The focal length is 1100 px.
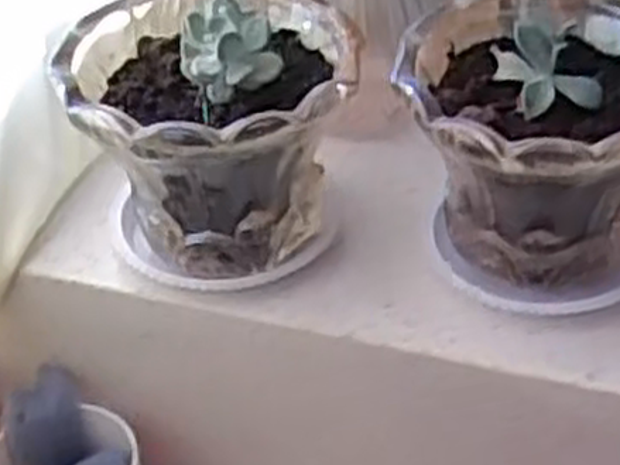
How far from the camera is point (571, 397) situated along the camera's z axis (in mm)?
561

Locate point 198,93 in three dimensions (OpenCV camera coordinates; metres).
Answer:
(-0.057, -0.071, 0.576)

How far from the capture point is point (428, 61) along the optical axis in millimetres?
580

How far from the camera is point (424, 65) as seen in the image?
0.579m

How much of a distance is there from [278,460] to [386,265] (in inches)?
5.89

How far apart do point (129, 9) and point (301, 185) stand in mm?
138

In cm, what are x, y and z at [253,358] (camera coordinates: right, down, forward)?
(-3.2, 7.2, 63.0)

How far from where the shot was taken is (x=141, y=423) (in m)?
0.722

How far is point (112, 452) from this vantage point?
67.7 cm

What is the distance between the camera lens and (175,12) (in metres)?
0.644

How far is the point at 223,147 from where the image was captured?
0.532 metres

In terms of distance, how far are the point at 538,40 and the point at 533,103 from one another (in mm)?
41

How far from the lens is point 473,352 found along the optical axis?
1.879 feet

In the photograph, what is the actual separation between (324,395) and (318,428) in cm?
3.3

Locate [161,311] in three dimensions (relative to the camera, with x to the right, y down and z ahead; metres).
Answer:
(-0.084, 0.045, 0.629)

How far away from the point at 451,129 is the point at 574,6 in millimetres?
140

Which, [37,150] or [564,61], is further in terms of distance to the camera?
[37,150]

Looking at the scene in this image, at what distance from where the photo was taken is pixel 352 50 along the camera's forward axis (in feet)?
1.935

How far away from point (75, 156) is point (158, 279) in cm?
11.0

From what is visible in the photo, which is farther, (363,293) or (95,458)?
(95,458)

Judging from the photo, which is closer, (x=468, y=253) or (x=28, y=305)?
(x=468, y=253)
